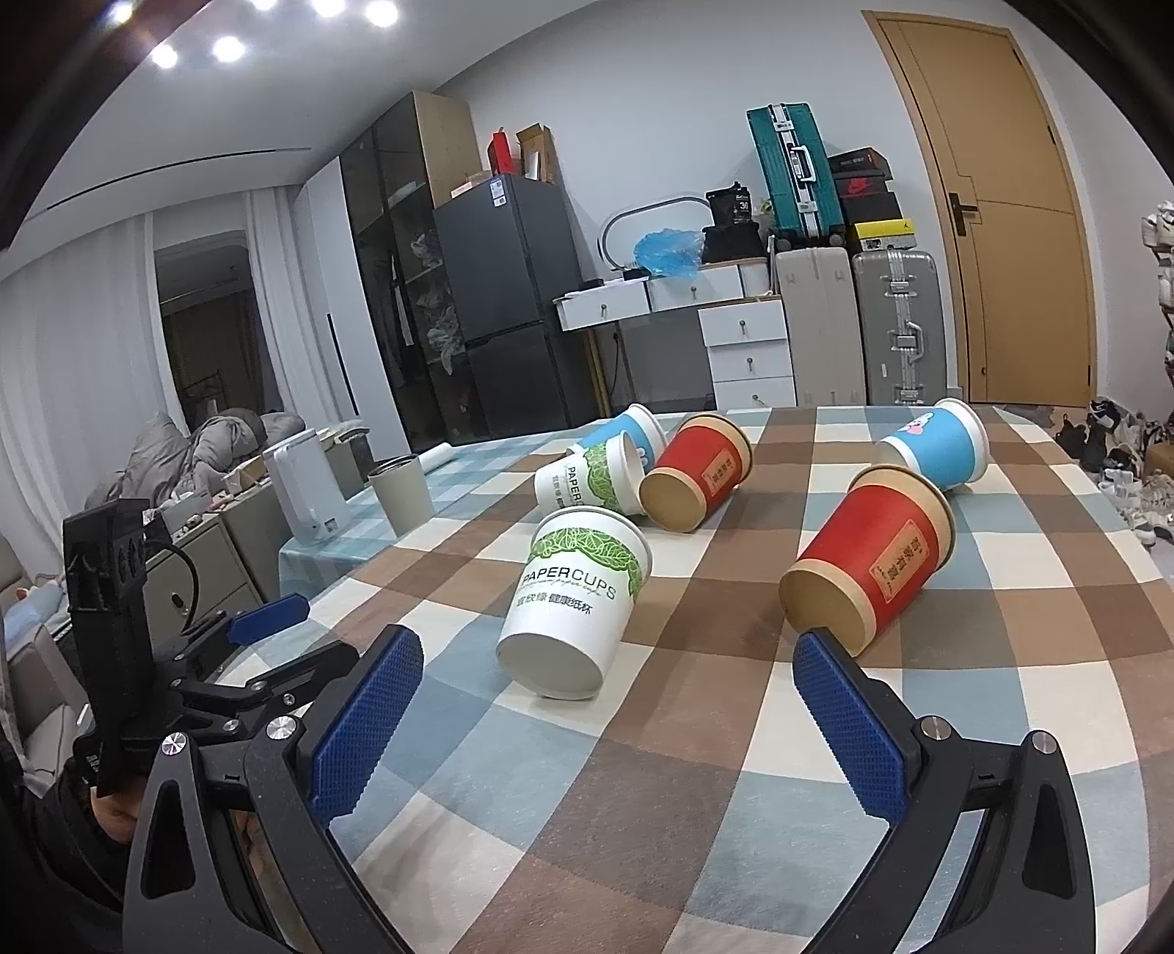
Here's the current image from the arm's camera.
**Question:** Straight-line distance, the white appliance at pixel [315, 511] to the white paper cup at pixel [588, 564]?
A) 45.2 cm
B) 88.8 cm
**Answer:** B

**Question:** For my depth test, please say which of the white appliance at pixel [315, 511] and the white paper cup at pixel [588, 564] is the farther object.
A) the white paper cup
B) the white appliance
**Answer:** B

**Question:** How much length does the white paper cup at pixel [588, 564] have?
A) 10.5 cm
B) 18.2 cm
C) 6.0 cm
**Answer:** A

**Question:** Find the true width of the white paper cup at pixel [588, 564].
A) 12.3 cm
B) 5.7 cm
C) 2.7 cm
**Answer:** B

